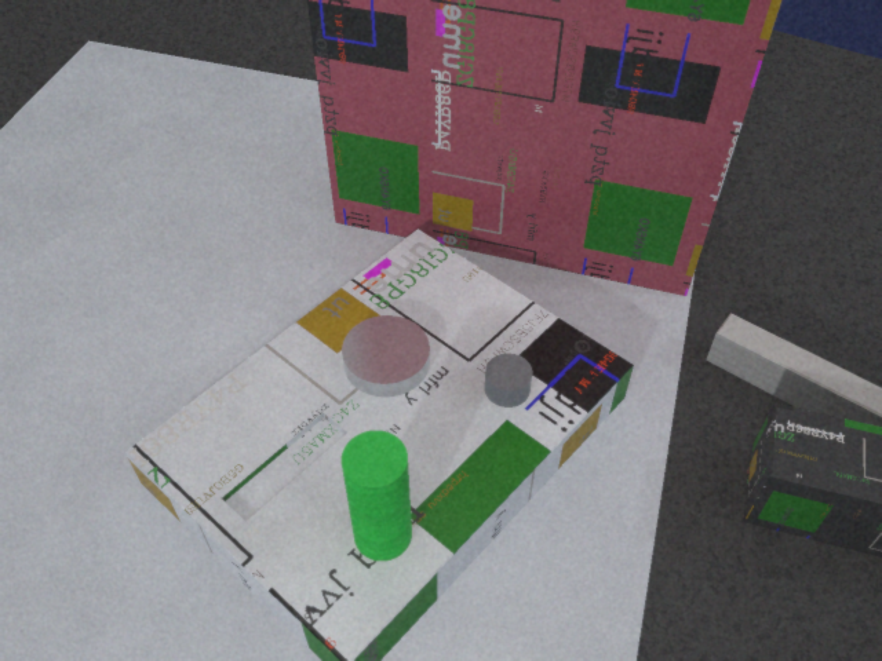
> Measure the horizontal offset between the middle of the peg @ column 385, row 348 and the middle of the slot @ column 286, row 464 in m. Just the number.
0.061
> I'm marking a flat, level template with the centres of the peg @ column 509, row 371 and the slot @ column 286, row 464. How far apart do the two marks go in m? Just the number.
0.092
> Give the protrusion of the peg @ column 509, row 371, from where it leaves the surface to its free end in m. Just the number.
0.011
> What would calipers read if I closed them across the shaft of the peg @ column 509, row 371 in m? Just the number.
0.019
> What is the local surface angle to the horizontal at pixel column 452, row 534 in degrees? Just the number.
0
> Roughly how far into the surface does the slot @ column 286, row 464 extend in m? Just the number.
0.004
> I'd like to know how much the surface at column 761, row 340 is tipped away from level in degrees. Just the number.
0
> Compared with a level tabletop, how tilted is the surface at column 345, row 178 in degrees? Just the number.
90
